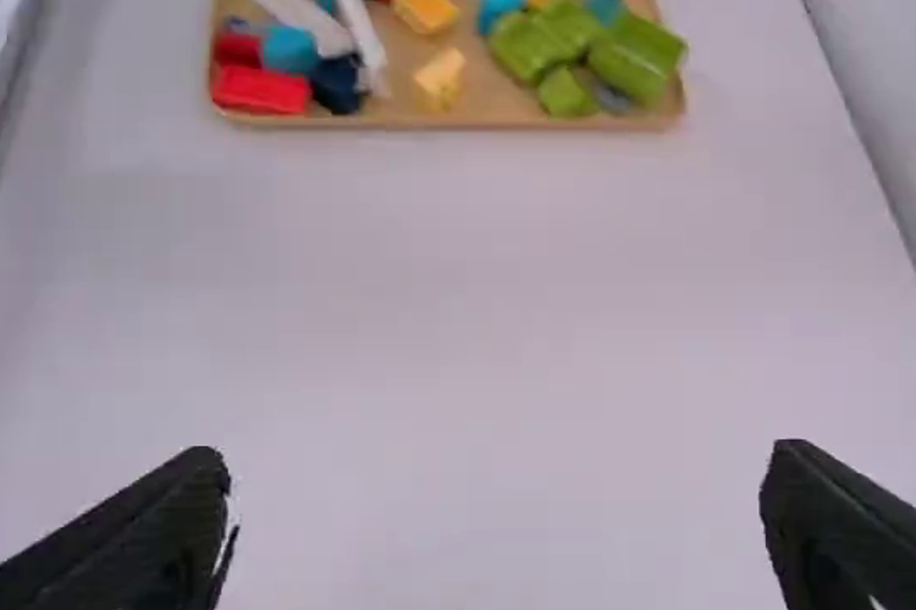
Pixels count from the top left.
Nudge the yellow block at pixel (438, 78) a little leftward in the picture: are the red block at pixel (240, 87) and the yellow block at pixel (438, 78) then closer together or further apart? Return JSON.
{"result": "closer together"}
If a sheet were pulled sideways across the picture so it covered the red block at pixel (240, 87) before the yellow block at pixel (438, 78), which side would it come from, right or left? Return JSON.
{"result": "left"}
